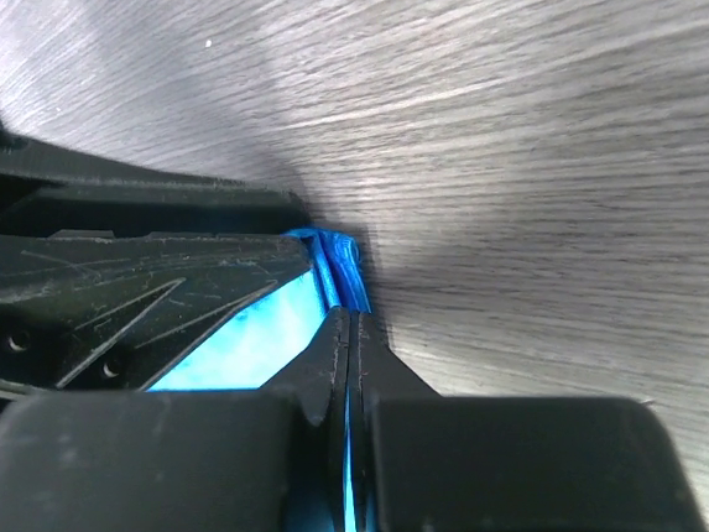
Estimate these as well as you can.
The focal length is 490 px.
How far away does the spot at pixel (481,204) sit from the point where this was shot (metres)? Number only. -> 0.116
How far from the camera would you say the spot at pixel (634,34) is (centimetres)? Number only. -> 8.4
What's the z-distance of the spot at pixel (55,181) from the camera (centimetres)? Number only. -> 12.4
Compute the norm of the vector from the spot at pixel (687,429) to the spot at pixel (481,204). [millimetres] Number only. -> 66
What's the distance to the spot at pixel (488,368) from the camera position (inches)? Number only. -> 5.3
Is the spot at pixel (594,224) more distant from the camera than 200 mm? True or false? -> False.
